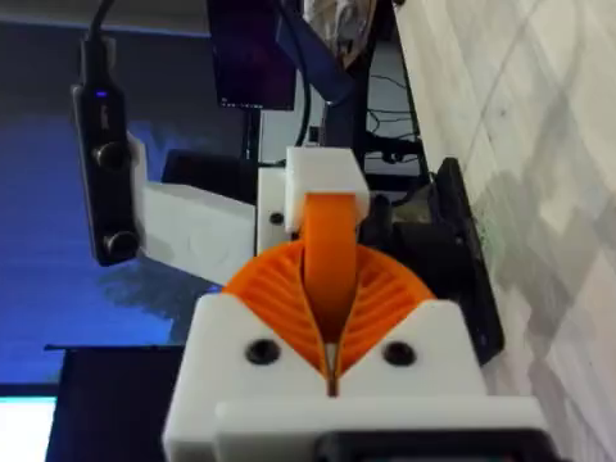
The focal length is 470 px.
What's the depth to the spot at 225,340? Tell me briefly. Answer: Roughly 11.4 centimetres from the viewpoint.
Estimate how far from the lens the spot at 259,58 is. Tell me briefly. Answer: Its depth is about 199.9 centimetres.
Tell me the distance from the viewpoint to the spot at 589,105. Tell me briefly. Answer: Its depth is about 27.7 centimetres.
